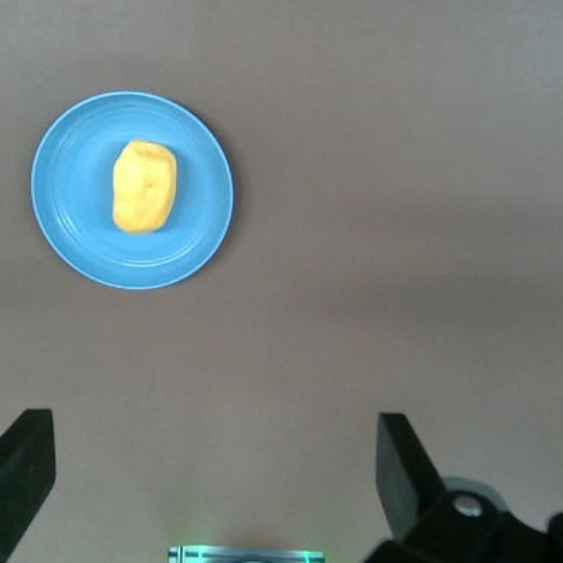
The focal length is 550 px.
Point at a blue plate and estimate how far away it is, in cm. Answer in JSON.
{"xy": [81, 145], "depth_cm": 54.6}
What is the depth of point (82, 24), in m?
0.53
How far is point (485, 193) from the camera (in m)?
0.56
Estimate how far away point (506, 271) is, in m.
0.58
